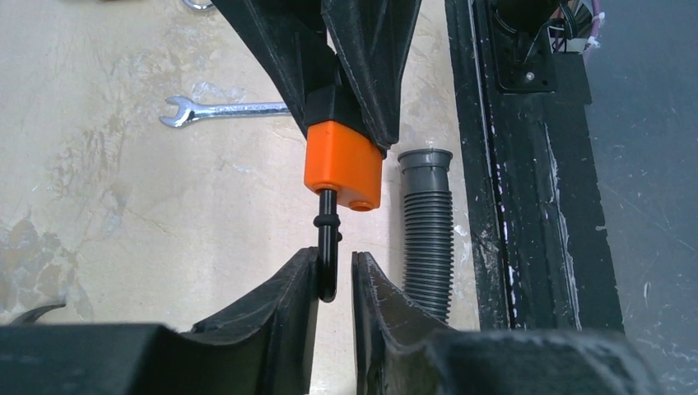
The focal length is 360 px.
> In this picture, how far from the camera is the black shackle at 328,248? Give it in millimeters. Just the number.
136
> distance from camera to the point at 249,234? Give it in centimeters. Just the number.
35.0
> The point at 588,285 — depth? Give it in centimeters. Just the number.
36.0
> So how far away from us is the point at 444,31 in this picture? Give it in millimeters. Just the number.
427
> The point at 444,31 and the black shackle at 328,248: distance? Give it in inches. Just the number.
15.1
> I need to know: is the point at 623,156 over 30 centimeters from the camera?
Yes.
